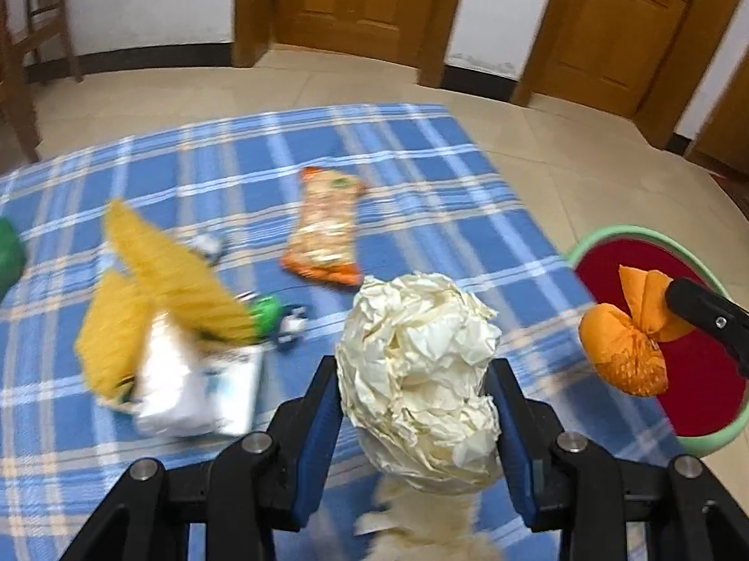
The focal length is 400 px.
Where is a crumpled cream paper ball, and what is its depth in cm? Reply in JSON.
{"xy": [419, 375], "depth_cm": 9.2}
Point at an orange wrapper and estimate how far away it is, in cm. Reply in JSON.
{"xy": [626, 343], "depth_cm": 17.8}
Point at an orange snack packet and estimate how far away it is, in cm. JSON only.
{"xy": [325, 229], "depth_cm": 25.5}
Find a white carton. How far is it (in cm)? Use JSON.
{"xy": [172, 384], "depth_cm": 14.5}
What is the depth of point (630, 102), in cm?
201.1
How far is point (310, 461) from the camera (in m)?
0.074
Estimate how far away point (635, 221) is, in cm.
138.2
